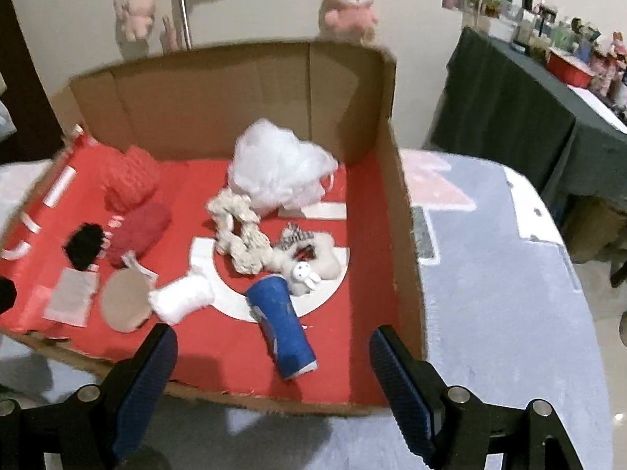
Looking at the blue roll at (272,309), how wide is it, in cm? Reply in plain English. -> Width-wise, the blue roll at (272,309) comes in at 2.6 centimeters.
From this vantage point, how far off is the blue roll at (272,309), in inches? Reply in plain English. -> The blue roll at (272,309) is at a depth of 8.5 inches.
